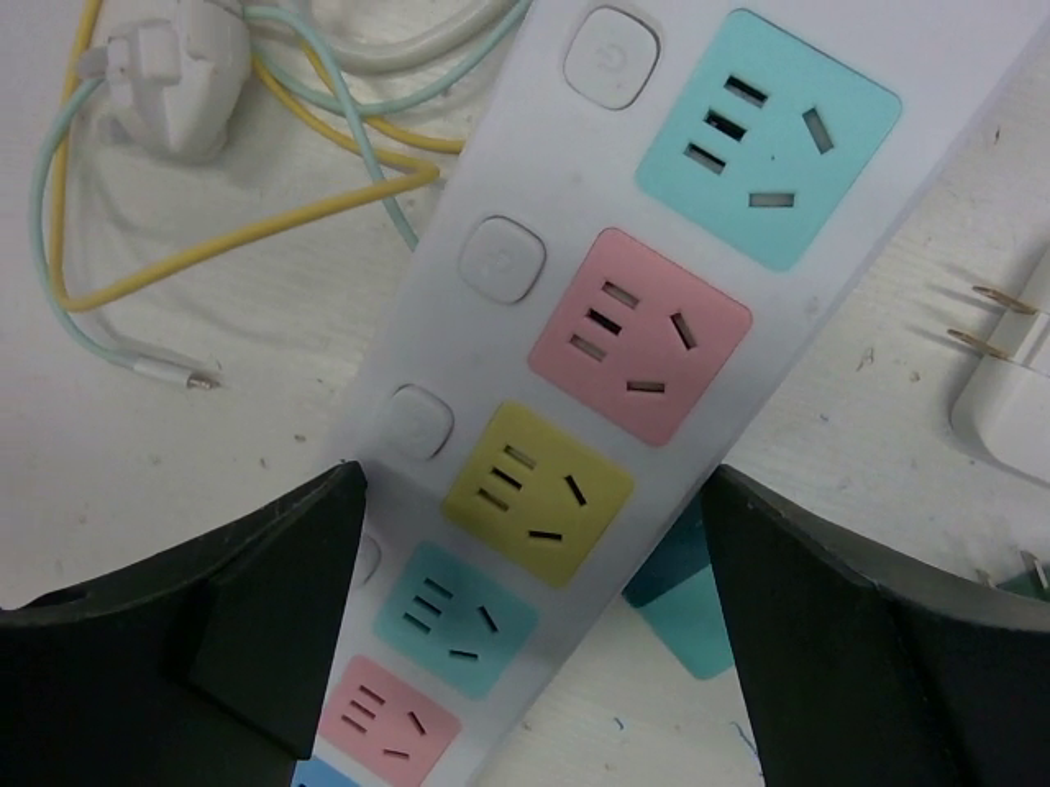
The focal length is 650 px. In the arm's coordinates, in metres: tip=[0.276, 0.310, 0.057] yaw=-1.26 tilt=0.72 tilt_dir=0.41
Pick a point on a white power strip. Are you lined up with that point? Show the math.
White power strip: at (494, 264)
Where the gripper would land if it went straight down: (532, 481)
Gap right in the image ≈ -0.007 m
Gap up in the image ≈ 0.048 m
Image right, in the arm's axes = (cos(yaw), sin(yaw)) = (cos(-1.26), sin(-1.26)) = (0.306, -0.952)
Image up, in the arm's axes = (-sin(yaw), cos(yaw)) = (0.952, 0.306)
Move = gap right × image right + gap up × image up = -0.007 × (0.306, -0.952) + 0.048 × (0.952, 0.306) = (0.044, 0.021) m
New position = tip + move = (0.276, 0.310) + (0.044, 0.021) = (0.320, 0.331) m
Length of the move = √(0.044² + 0.021²) = 0.049 m
Lined up (within 0.02 m)? 0.049 ≥ 0.02, so no
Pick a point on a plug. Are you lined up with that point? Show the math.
Plug: at (1009, 395)
Where the gripper would land if it went straight down: (532, 481)
Gap right in the image ≈ 0.122 m
Gap up in the image ≈ 0.017 m
Image right, in the arm's axes = (cos(yaw), sin(yaw)) = (cos(-1.26), sin(-1.26)) = (0.306, -0.952)
Image up, in the arm's axes = (-sin(yaw), cos(yaw)) = (0.952, 0.306)
Move = gap right × image right + gap up × image up = 0.122 × (0.306, -0.952) + 0.017 × (0.952, 0.306) = (0.054, -0.111) m
New position = tip + move = (0.276, 0.310) + (0.054, -0.111) = (0.330, 0.199) m
Length of the move = √(0.054² + (-0.111)²) = 0.123 m
Lined up (within 0.02 m)? 0.123 ≥ 0.02, so no
